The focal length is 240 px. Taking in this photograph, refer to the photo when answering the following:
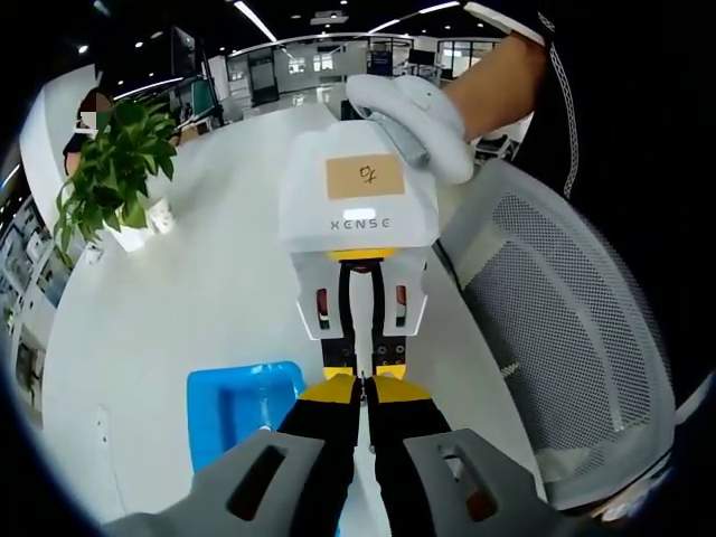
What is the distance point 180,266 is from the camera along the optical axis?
1.089 feet

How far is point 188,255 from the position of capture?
35.0cm

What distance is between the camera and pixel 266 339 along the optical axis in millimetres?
253

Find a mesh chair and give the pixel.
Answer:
(559, 335)

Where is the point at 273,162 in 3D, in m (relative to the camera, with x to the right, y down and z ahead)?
(-0.247, -0.297, 0.577)

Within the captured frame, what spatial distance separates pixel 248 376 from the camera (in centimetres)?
18.2

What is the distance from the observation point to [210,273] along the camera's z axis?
320 mm

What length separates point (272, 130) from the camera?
0.847 meters

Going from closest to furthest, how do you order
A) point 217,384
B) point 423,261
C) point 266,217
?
point 423,261
point 217,384
point 266,217

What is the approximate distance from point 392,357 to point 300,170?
128 millimetres

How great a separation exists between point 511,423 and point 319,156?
0.285 metres

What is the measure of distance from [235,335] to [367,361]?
0.164 metres

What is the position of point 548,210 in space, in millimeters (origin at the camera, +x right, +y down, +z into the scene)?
(213, -67, 203)

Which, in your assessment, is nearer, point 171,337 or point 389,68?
point 171,337

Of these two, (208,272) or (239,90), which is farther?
(239,90)

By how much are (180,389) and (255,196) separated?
405mm

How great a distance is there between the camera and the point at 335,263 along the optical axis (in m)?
0.144

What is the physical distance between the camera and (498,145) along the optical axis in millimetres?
1581
